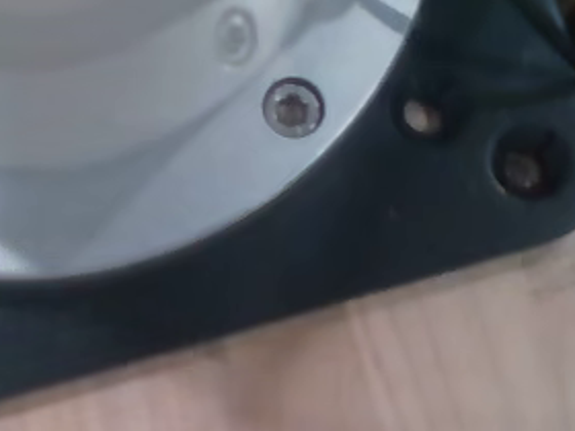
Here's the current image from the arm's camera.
- Depth reading at the spot at 161,33 in cm? Answer in JSON.
- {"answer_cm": 14.8}
- Depth reading at the spot at 405,35 in cm? Answer in JSON.
- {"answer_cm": 18.3}
- Depth reading at the spot at 140,140 in cm? Answer in JSON.
- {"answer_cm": 17.2}
- Depth reading at the spot at 17,302 in cm? Answer in JSON.
- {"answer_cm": 18.1}
- Depth reading at the spot at 85,259 in cm? Answer in JSON.
- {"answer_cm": 17.3}
